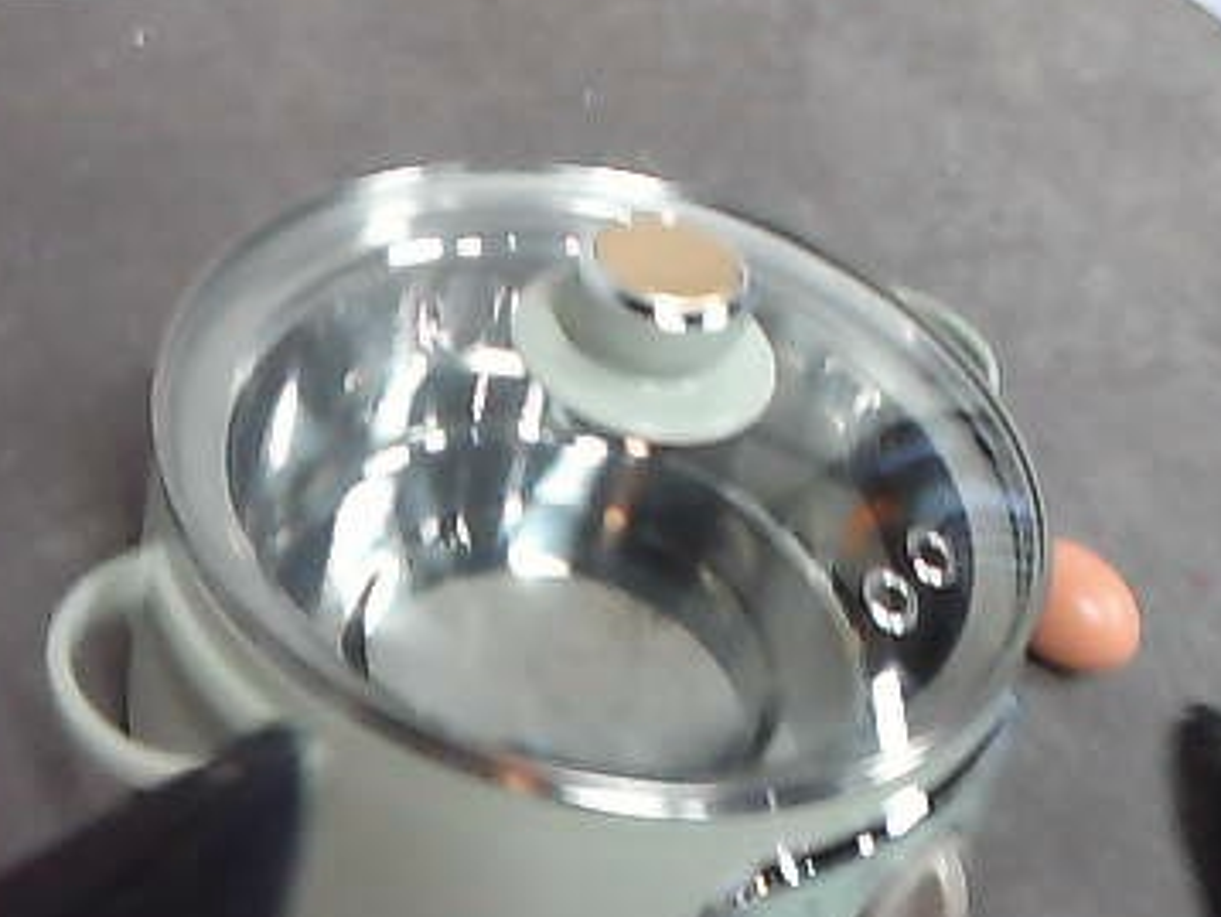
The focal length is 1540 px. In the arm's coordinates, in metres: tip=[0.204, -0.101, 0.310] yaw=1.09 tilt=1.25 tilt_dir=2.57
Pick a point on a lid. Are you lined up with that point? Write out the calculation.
Lid: at (629, 509)
Where the gripper would land if lowered vertically: below the image
Gap right in the image ≈ 0.023 m
Gap up in the image ≈ 0.313 m
Image right, in the arm's axes = (cos(yaw), sin(yaw)) = (cos(1.09), sin(1.09)) = (0.462, 0.887)
Image up, in the arm's axes = (-sin(yaw), cos(yaw)) = (-0.887, 0.462)
Move = gap right × image right + gap up × image up = 0.023 × (0.462, 0.887) + 0.313 × (-0.887, 0.462) = (-0.267, 0.165) m
Goal = tip + move = (0.204, -0.101) + (-0.267, 0.165) = (-0.063, 0.064) m
Length of the move = √((-0.267)² + 0.165²) = 0.314 m
Lined up (within 0.02 m)? 0.314 ≥ 0.02, so no
